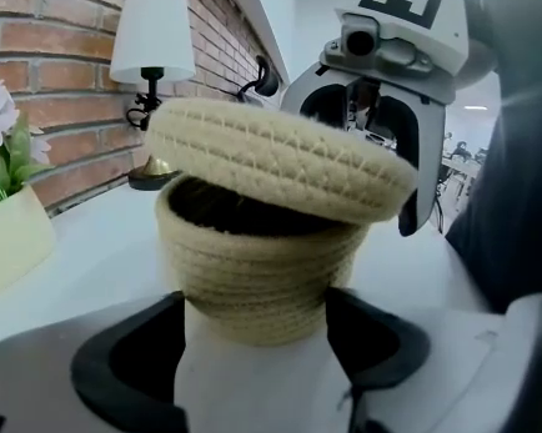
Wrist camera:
**camera to the lid seen at (279, 162) distance pls
1: 59 mm
2: 89 mm
3: 134 mm
4: 39 mm**
1

**How far does the spot at pixel (123, 91) lie from the point of view of this shot?
1: 269 mm
2: 123 mm**
1

**What depth would a depth sensor at the camera report for the spot at pixel (412, 227)?
1: 210 mm
2: 355 mm
3: 124 mm**
3

**What's the distance to the spot at pixel (322, 35) from the camera position?
1: 1077 mm
2: 3815 mm
3: 2027 mm**
3

**What depth does the camera see the spot at pixel (86, 216) at?
1: 429 mm
2: 211 mm
3: 104 mm**
2

**camera to the spot at pixel (114, 291) distance pls
1: 1059 mm
2: 527 mm
3: 262 mm
4: 130 mm**
4

**How far do you reckon the lid seen at (279, 162) is from the spot at pixel (161, 175)?
1: 751 mm
2: 345 mm
3: 3557 mm
4: 1634 mm**
2

**In this picture, how far from the camera is the spot at pixel (125, 95)?
1: 547 mm
2: 1076 mm
3: 278 mm**
3

